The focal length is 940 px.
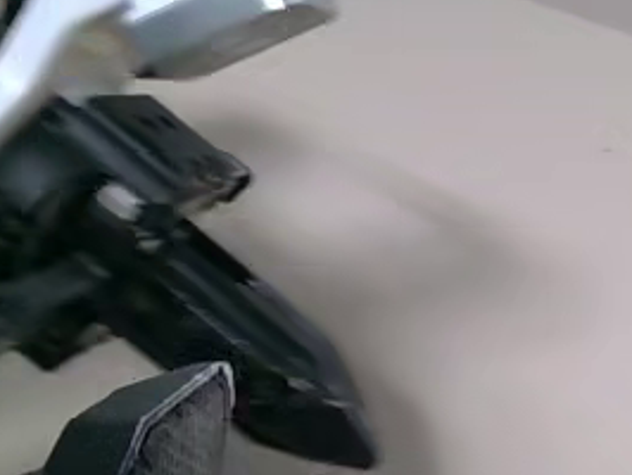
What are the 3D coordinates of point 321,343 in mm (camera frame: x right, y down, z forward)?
(2, 26, 232)

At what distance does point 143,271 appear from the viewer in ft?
0.74

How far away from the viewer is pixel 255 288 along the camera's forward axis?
234 millimetres

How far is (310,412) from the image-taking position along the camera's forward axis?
0.21 metres

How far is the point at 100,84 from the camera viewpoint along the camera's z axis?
23.2 centimetres

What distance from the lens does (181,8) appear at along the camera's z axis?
0.677 feet

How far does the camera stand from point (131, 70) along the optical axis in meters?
0.23

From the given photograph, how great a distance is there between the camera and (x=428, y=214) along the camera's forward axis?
381mm

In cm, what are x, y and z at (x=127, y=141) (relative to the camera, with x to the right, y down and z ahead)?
(-4.4, -2.2, 22.9)

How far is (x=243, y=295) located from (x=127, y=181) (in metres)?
0.04

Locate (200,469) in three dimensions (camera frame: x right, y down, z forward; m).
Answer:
(-0.011, 0.022, 0.090)

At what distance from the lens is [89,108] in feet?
0.75

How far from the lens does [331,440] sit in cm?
22.3
